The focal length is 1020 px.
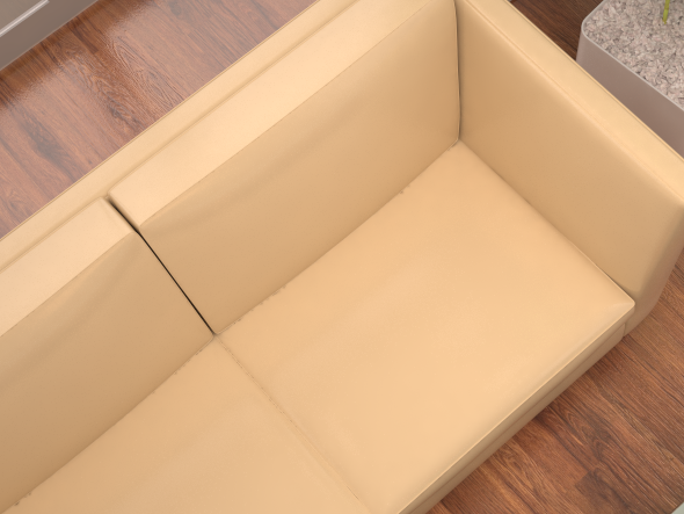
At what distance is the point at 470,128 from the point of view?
2.44 m

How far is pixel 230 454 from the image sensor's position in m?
2.22

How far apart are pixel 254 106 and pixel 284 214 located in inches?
9.3

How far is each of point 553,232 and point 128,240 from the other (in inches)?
38.1

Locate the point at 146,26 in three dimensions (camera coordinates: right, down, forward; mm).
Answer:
(-580, -684, 3232)

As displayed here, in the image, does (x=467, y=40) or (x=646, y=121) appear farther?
(x=646, y=121)

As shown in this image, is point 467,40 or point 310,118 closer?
point 310,118

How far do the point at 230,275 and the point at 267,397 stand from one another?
0.29 m

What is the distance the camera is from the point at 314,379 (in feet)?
7.47

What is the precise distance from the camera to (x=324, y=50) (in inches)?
83.5

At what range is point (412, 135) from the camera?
232 centimetres

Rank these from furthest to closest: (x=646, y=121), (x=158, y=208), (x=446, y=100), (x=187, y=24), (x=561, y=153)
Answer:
(x=187, y=24) → (x=646, y=121) → (x=446, y=100) → (x=561, y=153) → (x=158, y=208)

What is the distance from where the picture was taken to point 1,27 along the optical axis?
3.10m

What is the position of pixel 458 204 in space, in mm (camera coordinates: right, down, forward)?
(274, -121, 2417)

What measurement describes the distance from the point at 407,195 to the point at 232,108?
1.74 ft

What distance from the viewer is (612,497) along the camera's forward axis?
249 cm

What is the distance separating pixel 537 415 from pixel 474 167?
0.66m

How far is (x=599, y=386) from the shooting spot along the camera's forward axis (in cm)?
261

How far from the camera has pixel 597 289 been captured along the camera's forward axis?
228 centimetres

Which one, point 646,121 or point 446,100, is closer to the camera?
point 446,100

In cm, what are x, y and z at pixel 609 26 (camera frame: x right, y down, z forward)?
(70, -60, 272)

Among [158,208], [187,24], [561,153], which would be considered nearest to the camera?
[158,208]

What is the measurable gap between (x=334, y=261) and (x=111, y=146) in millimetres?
988
